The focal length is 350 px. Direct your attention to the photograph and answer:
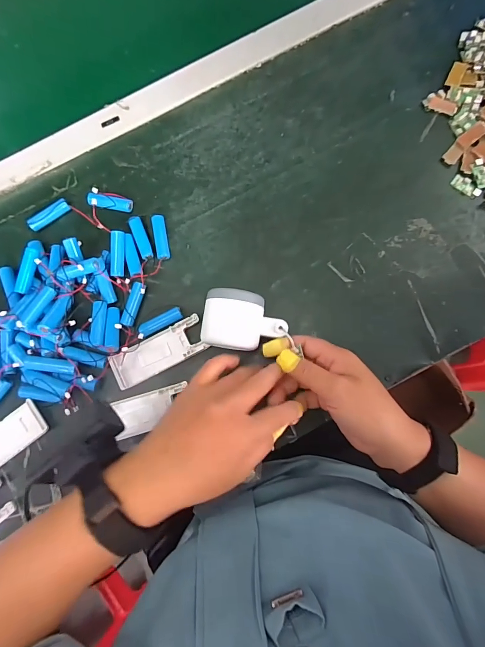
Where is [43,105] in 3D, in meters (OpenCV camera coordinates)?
(-0.405, -0.444, 0.702)

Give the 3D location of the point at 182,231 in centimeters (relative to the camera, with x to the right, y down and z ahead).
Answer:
(-6.9, -10.6, 39.9)

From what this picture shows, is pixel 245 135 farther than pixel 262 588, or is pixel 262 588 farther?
pixel 245 135

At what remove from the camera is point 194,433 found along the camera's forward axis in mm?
254

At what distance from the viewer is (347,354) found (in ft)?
1.01

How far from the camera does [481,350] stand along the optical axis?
3.018 ft

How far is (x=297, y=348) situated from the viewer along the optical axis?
0.33 metres

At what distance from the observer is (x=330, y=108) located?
0.41 m

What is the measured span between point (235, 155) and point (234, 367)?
0.26 meters

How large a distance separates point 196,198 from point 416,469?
1.160 ft

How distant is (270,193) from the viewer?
0.40 metres

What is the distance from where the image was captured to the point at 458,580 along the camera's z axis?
0.23 m

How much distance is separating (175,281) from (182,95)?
0.23 meters

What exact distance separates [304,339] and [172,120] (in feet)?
1.02

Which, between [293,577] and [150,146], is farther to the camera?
[150,146]

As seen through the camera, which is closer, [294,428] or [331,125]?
[294,428]

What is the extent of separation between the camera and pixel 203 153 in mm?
411

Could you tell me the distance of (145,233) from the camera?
393 mm

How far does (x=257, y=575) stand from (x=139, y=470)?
0.13 meters

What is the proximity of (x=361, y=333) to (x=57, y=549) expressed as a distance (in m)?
0.33

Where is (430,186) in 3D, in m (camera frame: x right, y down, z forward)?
(0.213, -0.155, 0.389)

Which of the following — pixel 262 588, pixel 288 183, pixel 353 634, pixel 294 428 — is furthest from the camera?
pixel 288 183

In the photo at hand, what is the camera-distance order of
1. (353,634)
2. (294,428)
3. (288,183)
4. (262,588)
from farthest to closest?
(288,183) → (294,428) → (262,588) → (353,634)
